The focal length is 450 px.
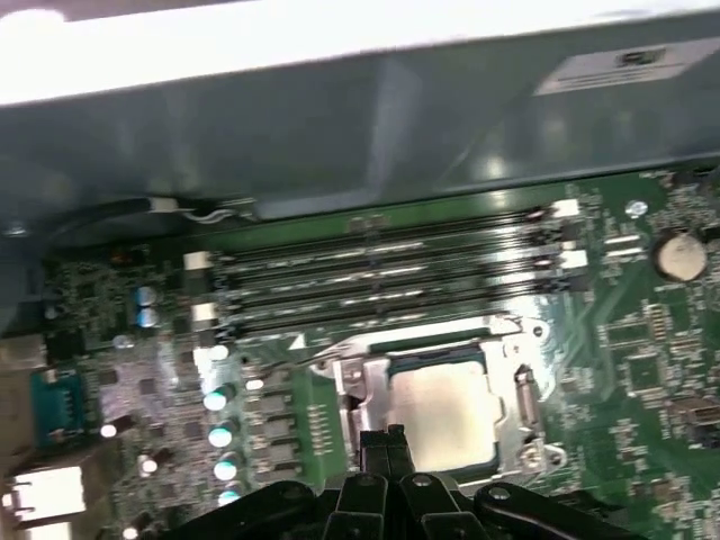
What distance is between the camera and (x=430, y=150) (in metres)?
0.13

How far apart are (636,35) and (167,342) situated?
0.607ft

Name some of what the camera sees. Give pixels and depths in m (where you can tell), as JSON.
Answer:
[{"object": "cpu cover", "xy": [501, 333], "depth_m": 0.189}, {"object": "thin wire lever", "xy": [276, 362]}]

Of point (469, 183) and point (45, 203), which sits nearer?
point (45, 203)

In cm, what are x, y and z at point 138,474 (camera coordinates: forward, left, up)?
(18.8, 9.3, -8.5)

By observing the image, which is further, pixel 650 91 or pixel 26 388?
pixel 26 388

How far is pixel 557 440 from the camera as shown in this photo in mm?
193

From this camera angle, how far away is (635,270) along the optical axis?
0.641ft

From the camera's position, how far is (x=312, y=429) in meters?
0.19

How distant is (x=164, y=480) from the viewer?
0.617 ft

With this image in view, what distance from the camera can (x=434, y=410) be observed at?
183 mm

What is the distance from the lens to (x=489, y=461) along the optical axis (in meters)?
0.18

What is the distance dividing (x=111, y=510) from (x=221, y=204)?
0.14 metres

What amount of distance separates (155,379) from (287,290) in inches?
2.66

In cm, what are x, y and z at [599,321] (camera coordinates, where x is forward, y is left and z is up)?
(19.4, -10.6, -2.0)

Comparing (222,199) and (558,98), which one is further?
(222,199)

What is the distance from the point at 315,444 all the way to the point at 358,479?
3.24 inches

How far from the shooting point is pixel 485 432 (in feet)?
0.60
